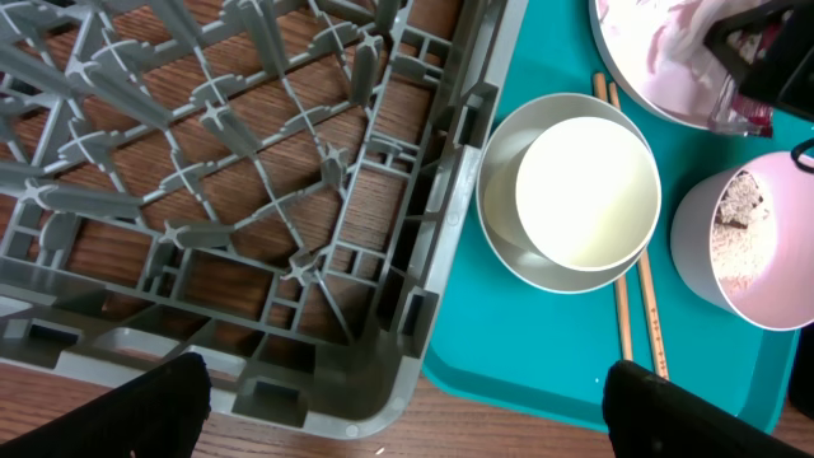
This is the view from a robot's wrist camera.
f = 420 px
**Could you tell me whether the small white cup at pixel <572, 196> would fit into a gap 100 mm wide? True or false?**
true

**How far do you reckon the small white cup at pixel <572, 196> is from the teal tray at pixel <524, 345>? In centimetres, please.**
13.0

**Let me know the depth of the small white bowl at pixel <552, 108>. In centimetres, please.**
24.5

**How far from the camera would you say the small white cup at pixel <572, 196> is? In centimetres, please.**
20.5

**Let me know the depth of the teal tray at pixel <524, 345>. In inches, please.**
11.4

